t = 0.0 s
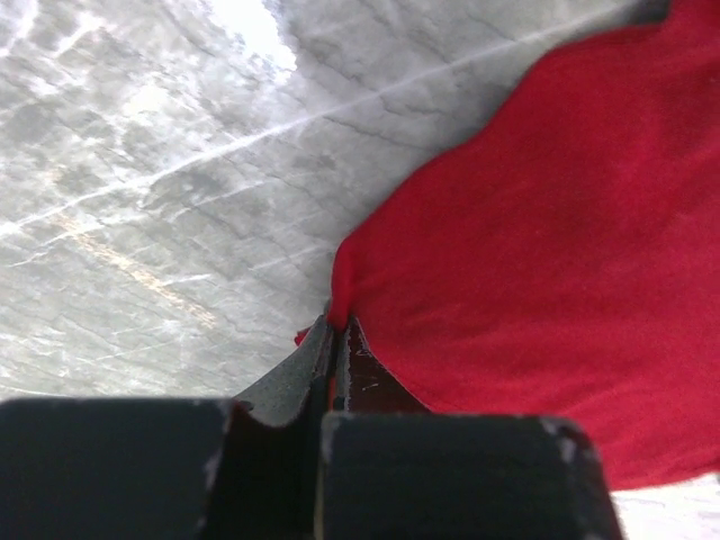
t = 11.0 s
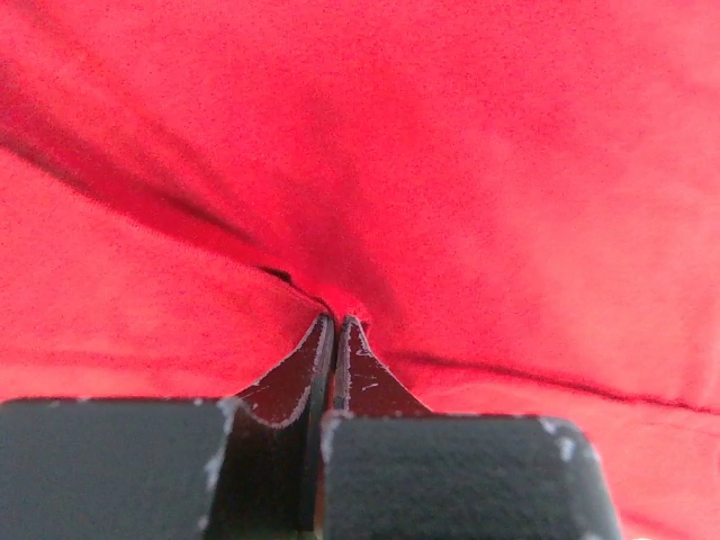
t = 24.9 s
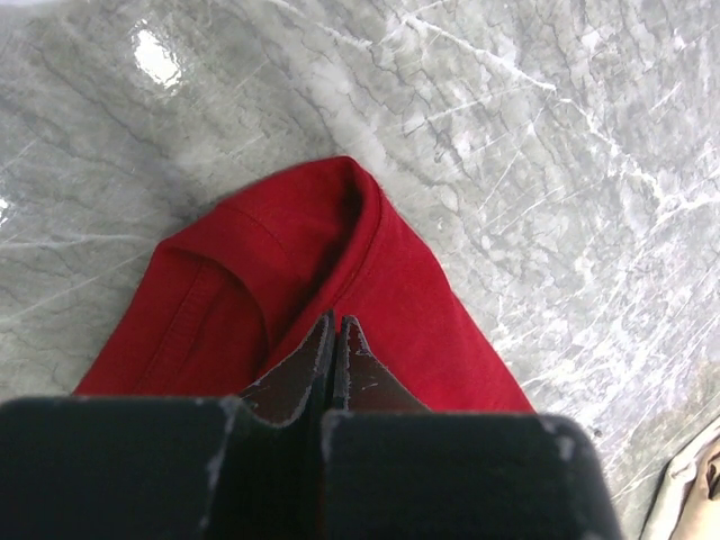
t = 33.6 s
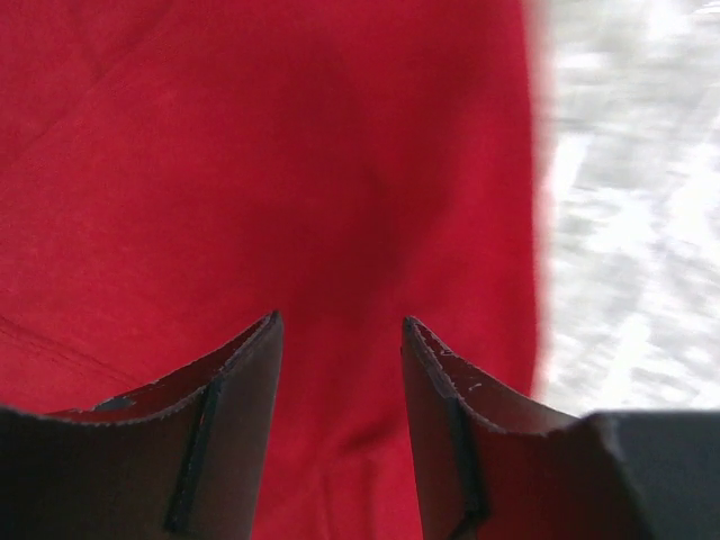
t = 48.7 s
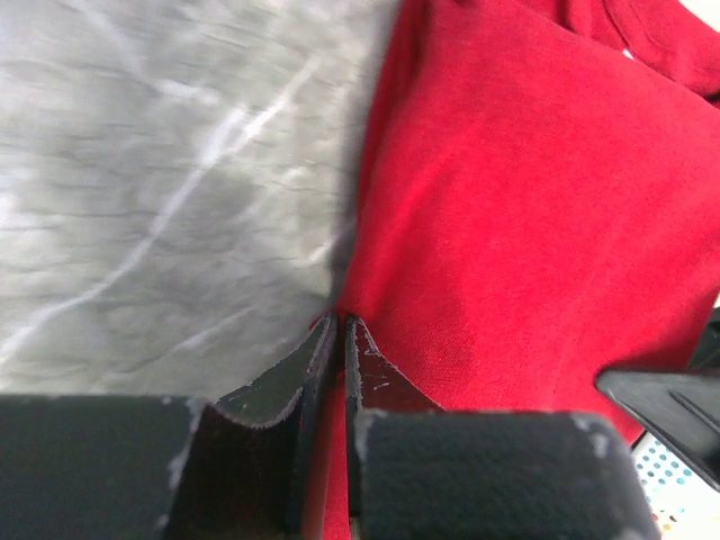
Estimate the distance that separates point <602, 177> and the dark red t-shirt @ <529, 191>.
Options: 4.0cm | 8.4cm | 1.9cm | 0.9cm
4.0cm

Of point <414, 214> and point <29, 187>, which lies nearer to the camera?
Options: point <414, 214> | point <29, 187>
point <29, 187>

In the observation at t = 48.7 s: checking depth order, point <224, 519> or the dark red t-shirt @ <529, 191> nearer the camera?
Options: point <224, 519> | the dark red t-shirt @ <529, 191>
point <224, 519>

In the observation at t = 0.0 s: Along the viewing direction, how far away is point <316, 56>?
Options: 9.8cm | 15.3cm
9.8cm

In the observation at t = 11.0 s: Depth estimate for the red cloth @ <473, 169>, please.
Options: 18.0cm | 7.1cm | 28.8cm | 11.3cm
18.0cm

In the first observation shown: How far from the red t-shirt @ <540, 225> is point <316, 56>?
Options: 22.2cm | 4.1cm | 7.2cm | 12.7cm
7.2cm

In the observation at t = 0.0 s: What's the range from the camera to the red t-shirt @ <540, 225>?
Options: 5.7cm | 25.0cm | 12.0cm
12.0cm

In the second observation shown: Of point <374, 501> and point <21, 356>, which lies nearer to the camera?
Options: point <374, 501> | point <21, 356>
point <374, 501>

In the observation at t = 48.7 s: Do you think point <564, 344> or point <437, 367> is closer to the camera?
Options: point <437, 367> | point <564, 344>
point <437, 367>

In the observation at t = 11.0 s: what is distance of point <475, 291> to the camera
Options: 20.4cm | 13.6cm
20.4cm

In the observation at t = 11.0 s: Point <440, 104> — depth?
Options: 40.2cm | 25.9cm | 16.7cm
16.7cm

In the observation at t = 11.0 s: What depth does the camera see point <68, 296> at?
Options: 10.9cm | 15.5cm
15.5cm

